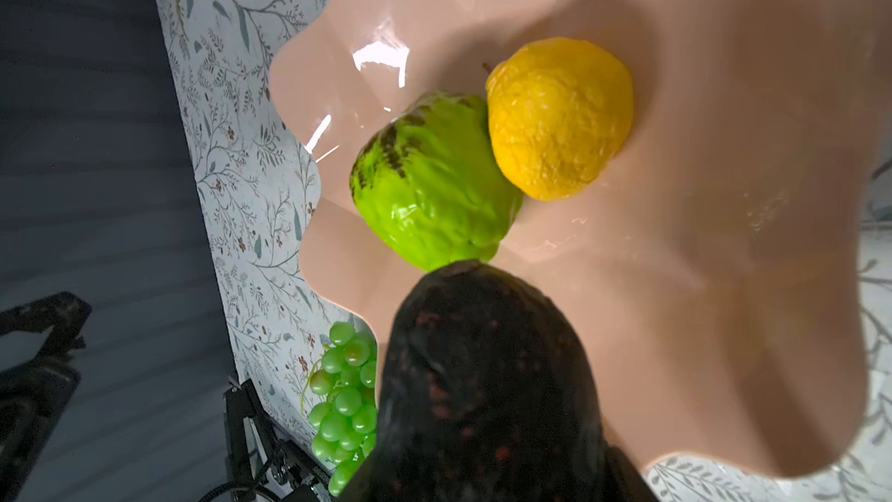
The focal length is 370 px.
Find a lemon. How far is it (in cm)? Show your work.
Location: (561, 88)
Opposite edges: (489, 123), (633, 113)
Size in the image = √((633 - 489)² + (123 - 113)²) = 144 px
Real size ≈ 4.9 cm
Distance from the camera = focal length × real size / size in the image = 370 × 4.9 / 144 = 12.6 cm
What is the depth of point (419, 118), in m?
0.138
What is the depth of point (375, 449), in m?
0.079
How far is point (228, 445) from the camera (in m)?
0.520
